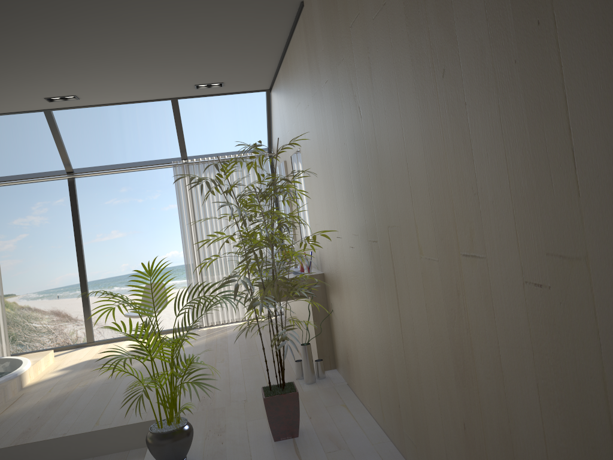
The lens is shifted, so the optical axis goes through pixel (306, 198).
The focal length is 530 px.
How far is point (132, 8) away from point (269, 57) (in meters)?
1.67

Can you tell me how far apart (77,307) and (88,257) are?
149cm

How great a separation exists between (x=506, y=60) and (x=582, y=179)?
0.39 m

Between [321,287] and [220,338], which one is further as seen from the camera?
[220,338]

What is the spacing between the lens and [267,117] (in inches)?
255

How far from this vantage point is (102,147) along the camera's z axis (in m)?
16.2

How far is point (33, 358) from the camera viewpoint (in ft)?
18.1

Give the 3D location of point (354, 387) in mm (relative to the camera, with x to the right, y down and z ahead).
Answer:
(331, 1302, 3639)

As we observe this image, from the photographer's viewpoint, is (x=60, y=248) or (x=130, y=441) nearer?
(x=130, y=441)

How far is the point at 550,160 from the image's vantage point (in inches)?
47.9

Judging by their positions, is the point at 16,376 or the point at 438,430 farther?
the point at 16,376

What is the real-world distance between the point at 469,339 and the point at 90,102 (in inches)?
203

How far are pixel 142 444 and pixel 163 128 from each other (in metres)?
14.1

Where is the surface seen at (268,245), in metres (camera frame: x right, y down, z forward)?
(-0.22, 0.27, 3.02)

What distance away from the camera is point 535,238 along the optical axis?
51.7 inches

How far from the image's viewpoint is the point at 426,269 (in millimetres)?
2057

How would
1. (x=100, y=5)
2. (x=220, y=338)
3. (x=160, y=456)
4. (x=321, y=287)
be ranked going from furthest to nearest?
(x=220, y=338)
(x=321, y=287)
(x=100, y=5)
(x=160, y=456)

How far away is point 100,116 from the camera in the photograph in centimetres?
1626

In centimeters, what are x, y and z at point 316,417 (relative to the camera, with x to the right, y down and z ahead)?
(7, 137, 332)

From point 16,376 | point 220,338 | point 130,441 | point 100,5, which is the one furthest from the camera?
point 220,338

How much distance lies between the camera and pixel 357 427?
309 cm

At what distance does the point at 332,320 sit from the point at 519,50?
316cm

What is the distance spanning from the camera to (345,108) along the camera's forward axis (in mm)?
2968
